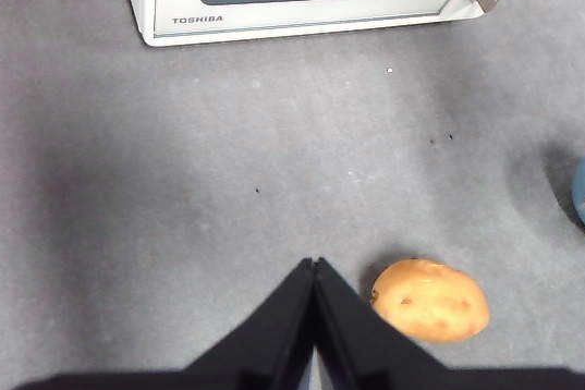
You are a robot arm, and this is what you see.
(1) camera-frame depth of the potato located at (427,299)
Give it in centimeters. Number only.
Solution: 38
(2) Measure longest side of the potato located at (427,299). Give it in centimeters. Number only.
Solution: 10
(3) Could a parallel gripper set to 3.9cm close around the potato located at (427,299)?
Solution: No
